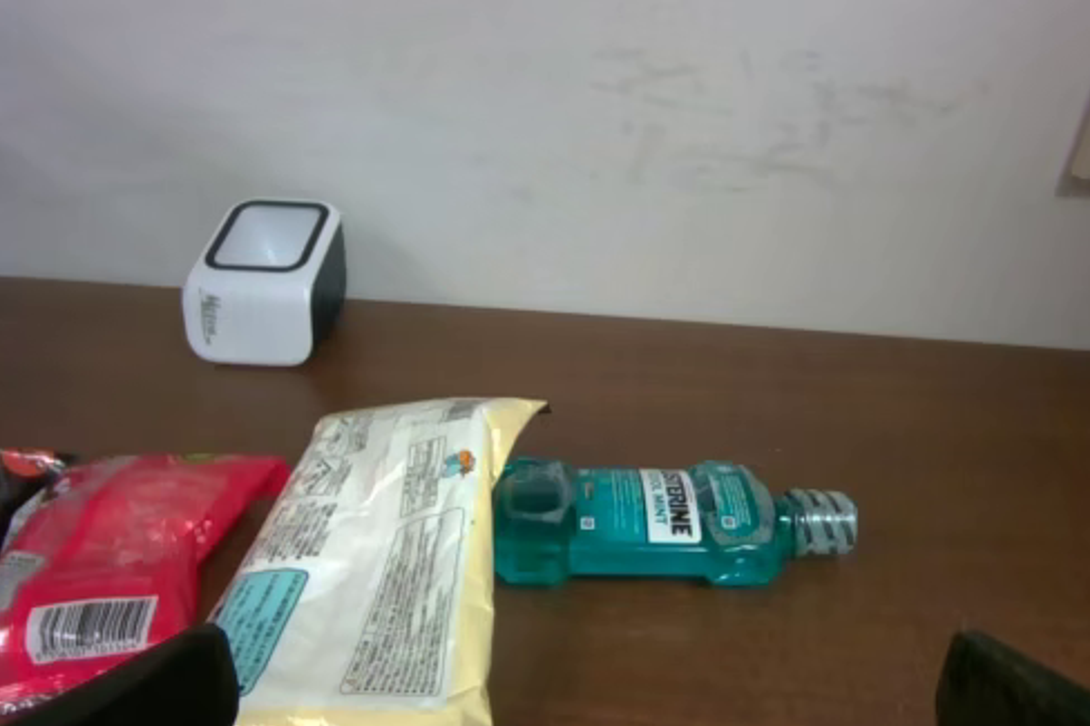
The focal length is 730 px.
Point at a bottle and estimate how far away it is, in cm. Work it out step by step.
Location: (662, 523)
Endpoints: (675, 472), (675, 575)
Span in the image = 575 - 472 = 103 px
True span ≈ 5.1 cm
Distance from the camera = focal length * true span / span in the image = 730 * 5.1 / 103 = 36.1 cm
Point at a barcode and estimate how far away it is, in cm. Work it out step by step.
Location: (85, 628)
Endpoints: (88, 600), (95, 656)
Span in the image = sqrt((95 - 88)^2 + (656 - 600)^2) = 56 px
True span ≈ 2.1 cm
Distance from the camera = focal length * true span / span in the image = 730 * 2.1 / 56 = 27.4 cm
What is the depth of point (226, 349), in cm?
51.1
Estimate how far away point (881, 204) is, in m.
0.57
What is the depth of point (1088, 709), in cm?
7.0
